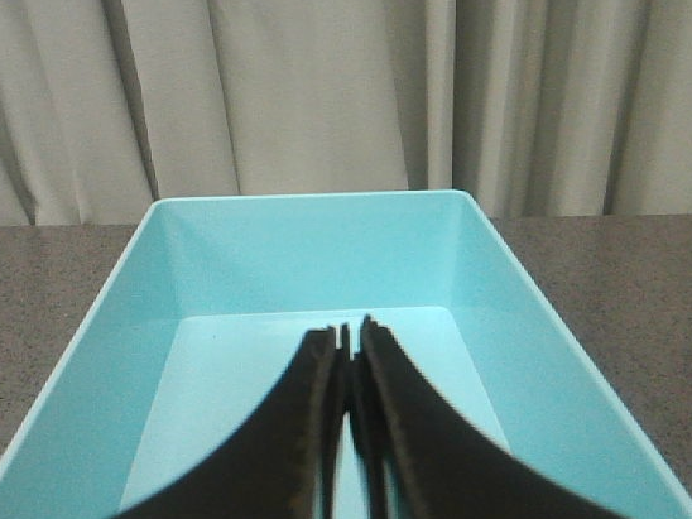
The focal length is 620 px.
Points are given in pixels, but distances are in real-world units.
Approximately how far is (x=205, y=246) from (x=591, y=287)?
1.092ft

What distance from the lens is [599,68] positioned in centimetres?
63.1

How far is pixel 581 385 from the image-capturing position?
10.83 inches

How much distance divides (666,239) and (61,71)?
62.0 cm

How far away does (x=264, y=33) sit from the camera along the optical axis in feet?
2.007

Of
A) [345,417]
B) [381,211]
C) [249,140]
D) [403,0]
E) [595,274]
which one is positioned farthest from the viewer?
[249,140]

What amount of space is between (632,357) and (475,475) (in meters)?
0.432

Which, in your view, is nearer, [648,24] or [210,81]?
[210,81]

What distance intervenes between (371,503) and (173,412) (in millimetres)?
329

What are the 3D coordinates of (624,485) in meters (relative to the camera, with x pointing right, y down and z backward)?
(0.105, 0.085, -0.241)

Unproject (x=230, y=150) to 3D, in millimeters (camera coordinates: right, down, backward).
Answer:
(-122, -114, -647)

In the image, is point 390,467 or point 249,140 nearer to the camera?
point 390,467

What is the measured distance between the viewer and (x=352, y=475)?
1.186 ft

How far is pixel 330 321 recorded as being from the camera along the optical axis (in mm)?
495

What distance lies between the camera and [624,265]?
58.4 centimetres

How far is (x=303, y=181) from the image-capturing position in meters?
0.673

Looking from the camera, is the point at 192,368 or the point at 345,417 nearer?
the point at 345,417

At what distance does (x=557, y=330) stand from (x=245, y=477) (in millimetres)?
257

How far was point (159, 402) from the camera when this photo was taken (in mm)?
413

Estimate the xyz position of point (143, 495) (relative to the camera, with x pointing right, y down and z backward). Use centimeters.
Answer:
(-11.0, 12.7, -34.6)

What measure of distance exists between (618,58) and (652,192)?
0.529 feet

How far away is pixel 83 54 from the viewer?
0.585 m

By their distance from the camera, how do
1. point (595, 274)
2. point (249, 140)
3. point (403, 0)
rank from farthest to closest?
point (249, 140), point (403, 0), point (595, 274)
